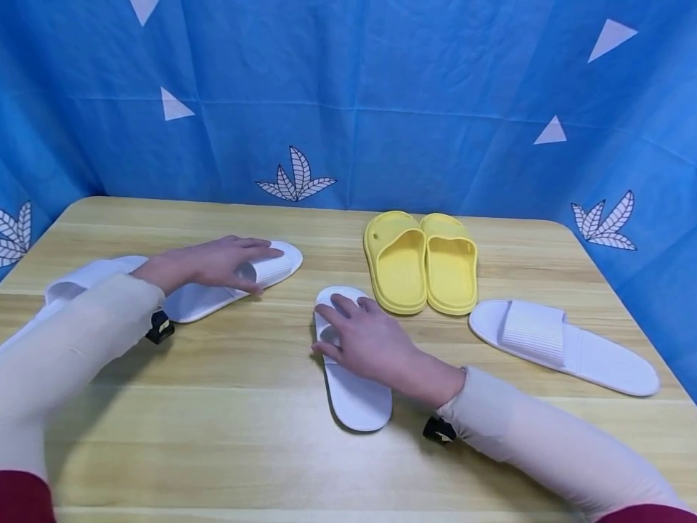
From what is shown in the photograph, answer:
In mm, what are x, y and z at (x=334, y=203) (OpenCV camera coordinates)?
(-29, -130, 694)

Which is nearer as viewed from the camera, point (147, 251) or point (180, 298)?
point (180, 298)

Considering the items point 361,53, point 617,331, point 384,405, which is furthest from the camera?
point 617,331

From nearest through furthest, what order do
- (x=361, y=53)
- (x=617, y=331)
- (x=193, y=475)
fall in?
(x=193, y=475) → (x=361, y=53) → (x=617, y=331)

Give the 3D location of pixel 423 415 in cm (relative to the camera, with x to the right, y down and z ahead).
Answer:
(9.1, 21.0, 42.4)

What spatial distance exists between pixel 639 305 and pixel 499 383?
407 millimetres

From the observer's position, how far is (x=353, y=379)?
434mm

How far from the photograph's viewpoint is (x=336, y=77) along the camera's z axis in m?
0.517

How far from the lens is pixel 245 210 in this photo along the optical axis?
68.1 centimetres

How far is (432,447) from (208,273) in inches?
14.24

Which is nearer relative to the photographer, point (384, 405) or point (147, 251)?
point (384, 405)

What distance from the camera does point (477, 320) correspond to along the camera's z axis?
53.3 cm

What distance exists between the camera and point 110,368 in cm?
43.8

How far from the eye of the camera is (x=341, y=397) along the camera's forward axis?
419 mm

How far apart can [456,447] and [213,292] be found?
399 millimetres

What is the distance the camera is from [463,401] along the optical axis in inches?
13.24

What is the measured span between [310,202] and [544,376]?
512mm

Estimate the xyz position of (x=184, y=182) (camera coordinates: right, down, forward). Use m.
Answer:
(-0.318, -0.168, 0.651)

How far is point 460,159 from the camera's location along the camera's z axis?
62.9cm

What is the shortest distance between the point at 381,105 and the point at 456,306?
373 millimetres

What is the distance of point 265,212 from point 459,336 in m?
0.439

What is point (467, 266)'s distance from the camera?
58.4 centimetres

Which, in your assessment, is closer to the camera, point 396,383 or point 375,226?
point 396,383
